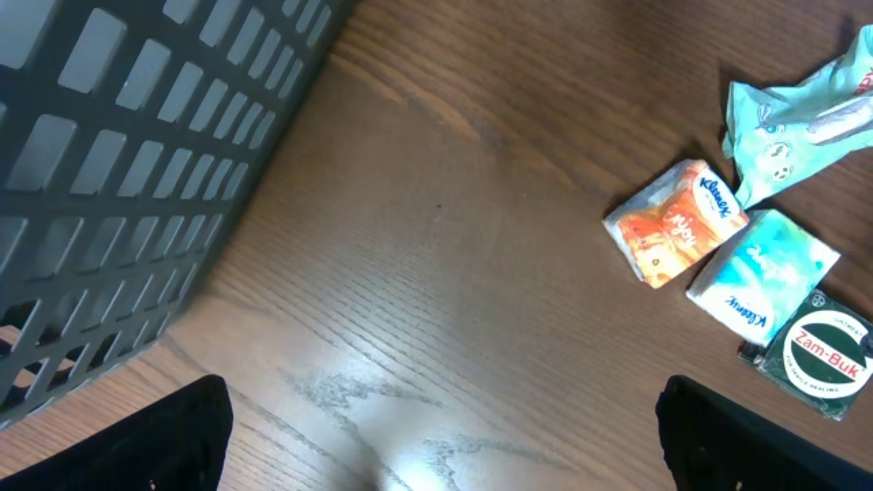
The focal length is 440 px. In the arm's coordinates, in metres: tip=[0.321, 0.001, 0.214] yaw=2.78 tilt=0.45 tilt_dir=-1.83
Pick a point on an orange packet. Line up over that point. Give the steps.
Orange packet: at (679, 217)
Where the gripper would land: (452, 293)
Gap right in the picture ≈ 0.140 m
Gap up in the picture ≈ 0.054 m
Picture right, in the arm's axes = (cos(yaw), sin(yaw)) = (cos(2.78), sin(2.78)) = (-0.935, 0.354)
Picture up, in the arm's axes = (-sin(yaw), cos(yaw)) = (-0.354, -0.935)
Move = gap right · picture right + gap up · picture up = 0.140 · (-0.935, 0.354) + 0.054 · (-0.354, -0.935) = (-0.150, -0.001) m
New position = tip + move = (0.321, 0.001) + (-0.150, -0.001) = (0.171, 0.000) m
Distance to move = √((-0.150)² + (-0.001)²) = 0.150 m
Lined up already (within 0.02 m)? 0.150 ≥ 0.02, so no
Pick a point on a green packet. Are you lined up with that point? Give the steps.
Green packet: at (816, 360)
Where the gripper would land: (452, 293)
Gap right in the picture ≈ 0.231 m
Gap up in the picture ≈ -0.036 m
Picture right, in the arm's axes = (cos(yaw), sin(yaw)) = (cos(2.78), sin(2.78)) = (-0.935, 0.354)
Picture up, in the arm's axes = (-sin(yaw), cos(yaw)) = (-0.354, -0.935)
Move = gap right · picture right + gap up · picture up = 0.231 · (-0.935, 0.354) + (-0.036) · (-0.354, -0.935) = (-0.203, 0.115) m
New position = tip + move = (0.321, 0.001) + (-0.203, 0.115) = (0.118, 0.116) m
Distance to move = √((-0.203)² + 0.115²) = 0.233 m
Lined up (within 0.02 m)? 0.233 ≥ 0.02, so no
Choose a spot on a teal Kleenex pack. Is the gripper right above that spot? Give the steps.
Teal Kleenex pack: at (753, 285)
Where the gripper would land: (452, 293)
Gap right in the picture ≈ 0.188 m
Gap up in the picture ≈ 0.012 m
Picture right, in the arm's axes = (cos(yaw), sin(yaw)) = (cos(2.78), sin(2.78)) = (-0.935, 0.354)
Picture up, in the arm's axes = (-sin(yaw), cos(yaw)) = (-0.354, -0.935)
Move = gap right · picture right + gap up · picture up = 0.188 · (-0.935, 0.354) + 0.012 · (-0.354, -0.935) = (-0.180, 0.055) m
New position = tip + move = (0.321, 0.001) + (-0.180, 0.055) = (0.141, 0.056) m
Distance to move = √((-0.180)² + 0.055²) = 0.188 m
Lined up (within 0.02 m)? 0.188 ≥ 0.02, so no
